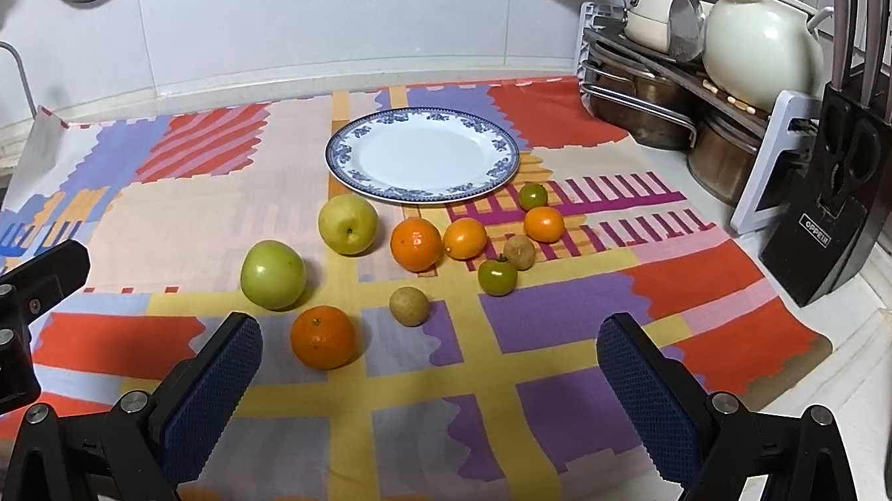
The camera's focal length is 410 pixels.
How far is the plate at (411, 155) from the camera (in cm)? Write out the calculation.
Physical span ≈ 21.8 cm
Opposite edges: (326, 155), (518, 155)
Span in pixels = 518 − 326 = 192 px
Depth = focal length × physical span ÷ span in pixels = 410 × 21.8 ÷ 192 = 46.6 cm
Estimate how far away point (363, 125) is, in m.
0.514
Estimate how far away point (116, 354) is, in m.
0.223
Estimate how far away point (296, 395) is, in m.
0.221
